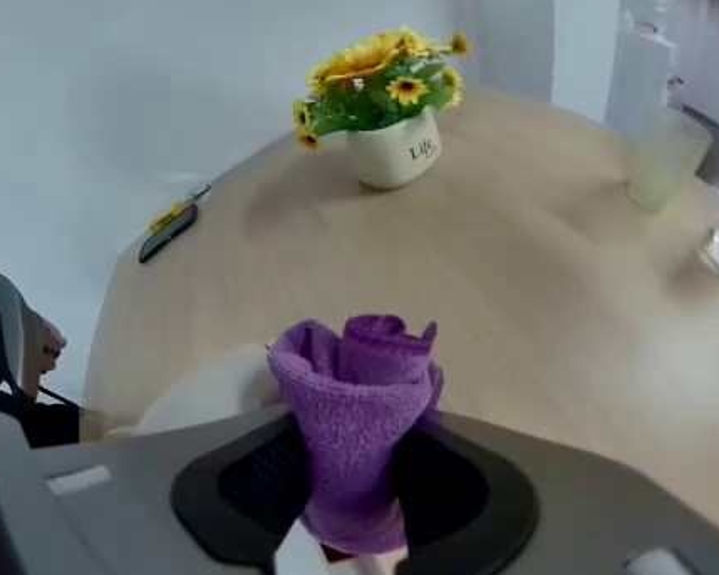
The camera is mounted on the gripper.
<question>am i right that the surface at (491, 357) is further from camera than the rolled purple cloth at (356, 388)
A) Yes B) No</question>
<answer>A</answer>
<question>am i right that the surface at (404, 134) is further from camera than the surface at (205, 146)
A) No B) Yes</question>
<answer>A</answer>
<question>am i right that the surface at (500, 341) is further from camera than the surface at (279, 257)
A) Yes B) No</question>
<answer>B</answer>
<question>What depth does the camera see the surface at (253, 121) at?
A) 532 mm B) 325 mm</question>
<answer>A</answer>
<question>How far is the surface at (166, 217) from me, looking through this camera?
A) 508 mm B) 287 mm</question>
<answer>A</answer>
